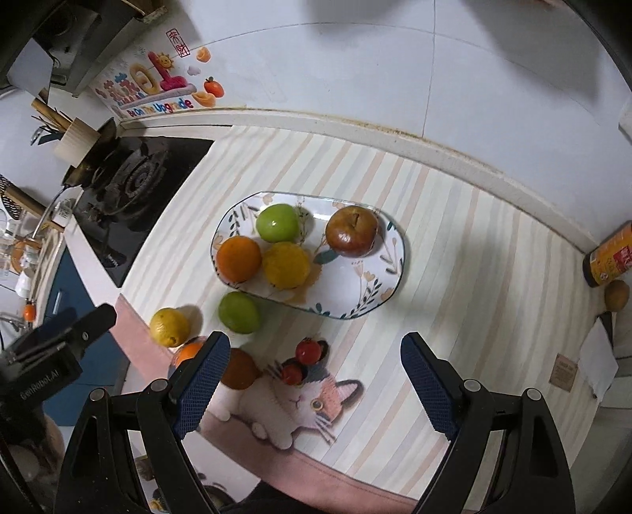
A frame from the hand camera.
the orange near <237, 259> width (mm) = 61
